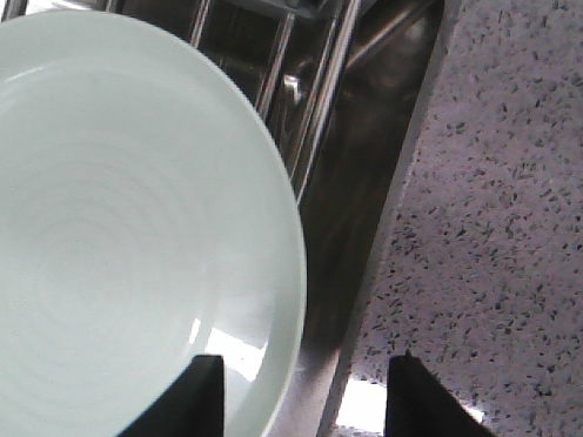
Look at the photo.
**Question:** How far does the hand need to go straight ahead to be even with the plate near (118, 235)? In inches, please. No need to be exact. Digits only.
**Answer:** 4

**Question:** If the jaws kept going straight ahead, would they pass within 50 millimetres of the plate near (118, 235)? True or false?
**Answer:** False.

